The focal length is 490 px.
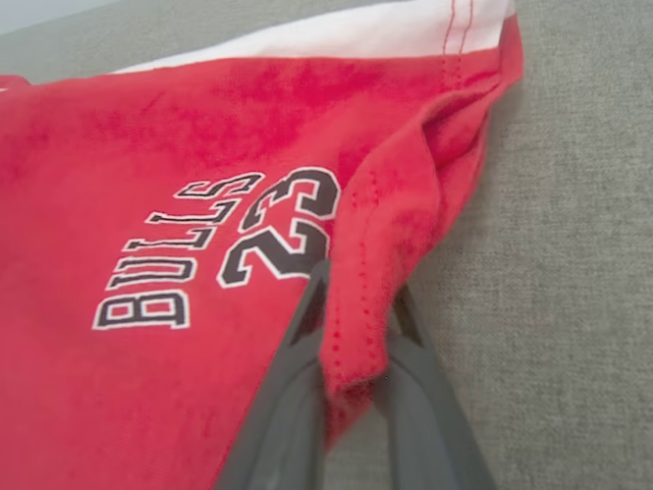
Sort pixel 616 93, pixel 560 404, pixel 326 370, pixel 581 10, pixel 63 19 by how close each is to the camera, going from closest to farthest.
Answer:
pixel 326 370 < pixel 560 404 < pixel 616 93 < pixel 581 10 < pixel 63 19

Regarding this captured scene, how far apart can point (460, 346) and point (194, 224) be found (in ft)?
0.243

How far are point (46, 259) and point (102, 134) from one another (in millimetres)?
43

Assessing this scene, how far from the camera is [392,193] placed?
3.88 inches

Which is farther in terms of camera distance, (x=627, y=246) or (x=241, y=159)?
(x=241, y=159)

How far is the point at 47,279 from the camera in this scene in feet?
0.432

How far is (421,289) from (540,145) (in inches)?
2.20

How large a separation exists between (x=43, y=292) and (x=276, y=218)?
0.064 meters

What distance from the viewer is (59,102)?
15.9 cm

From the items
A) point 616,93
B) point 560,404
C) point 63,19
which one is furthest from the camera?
point 63,19

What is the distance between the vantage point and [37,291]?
0.424 ft

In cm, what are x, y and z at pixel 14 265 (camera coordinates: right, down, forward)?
(-8.3, 0.5, 13.7)

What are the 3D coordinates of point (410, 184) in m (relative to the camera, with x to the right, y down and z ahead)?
(0.018, -0.013, 0.101)

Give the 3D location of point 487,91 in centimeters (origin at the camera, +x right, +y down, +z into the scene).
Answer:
(4.5, -4.2, 12.8)

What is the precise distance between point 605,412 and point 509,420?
0.020m

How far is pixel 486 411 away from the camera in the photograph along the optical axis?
0.108 metres

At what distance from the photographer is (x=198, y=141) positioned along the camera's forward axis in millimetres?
149

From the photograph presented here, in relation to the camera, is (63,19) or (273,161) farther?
(63,19)

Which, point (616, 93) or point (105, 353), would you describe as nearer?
point (105, 353)

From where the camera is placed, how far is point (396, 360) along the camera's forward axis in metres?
0.072

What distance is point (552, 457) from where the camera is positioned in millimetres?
99

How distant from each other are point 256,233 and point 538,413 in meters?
0.075

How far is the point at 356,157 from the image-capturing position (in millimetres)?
123
